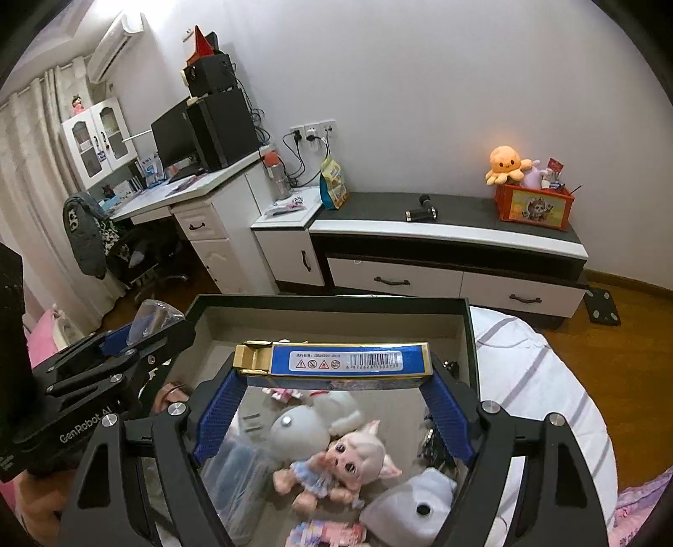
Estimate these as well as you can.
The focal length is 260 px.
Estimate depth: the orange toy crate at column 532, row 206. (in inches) ~29.2 inches
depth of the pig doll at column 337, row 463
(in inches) ~5.3 inches
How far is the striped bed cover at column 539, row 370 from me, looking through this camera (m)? ~0.170 meters
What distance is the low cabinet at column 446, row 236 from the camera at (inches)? ~33.0 inches
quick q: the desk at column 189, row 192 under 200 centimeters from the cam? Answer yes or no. yes
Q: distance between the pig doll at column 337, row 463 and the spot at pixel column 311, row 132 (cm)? ~128.8 centimeters
